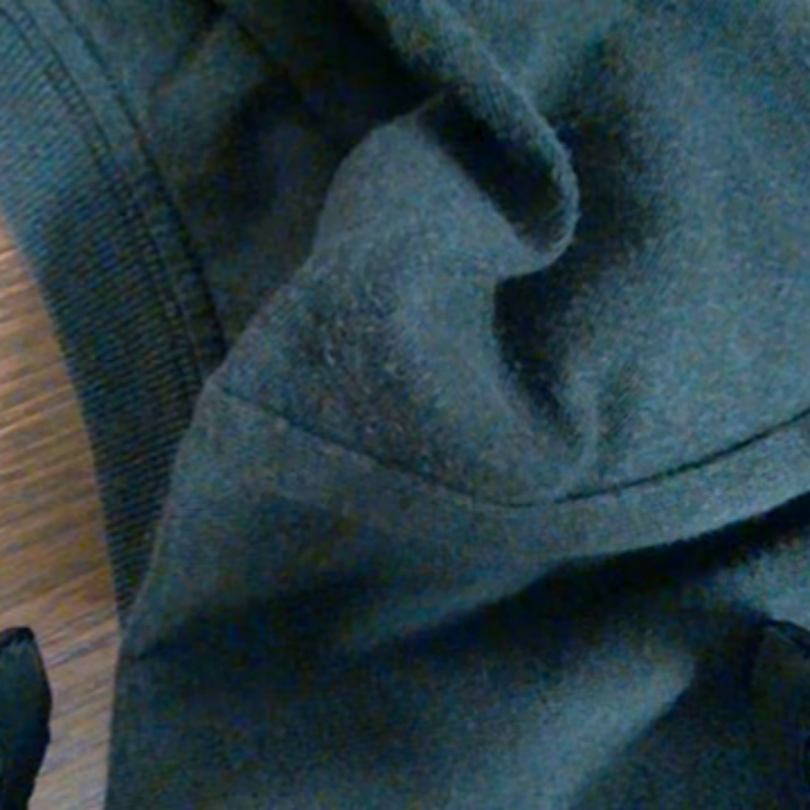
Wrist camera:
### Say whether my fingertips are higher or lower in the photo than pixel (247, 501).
In the photo, the fingertips appear lower than pixel (247, 501).

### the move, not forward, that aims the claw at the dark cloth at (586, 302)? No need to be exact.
27 mm right and 39 mm up to line up with the dark cloth.

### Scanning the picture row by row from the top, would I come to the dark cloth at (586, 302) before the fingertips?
Yes.

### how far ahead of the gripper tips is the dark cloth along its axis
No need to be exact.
Roughly 31 mm.

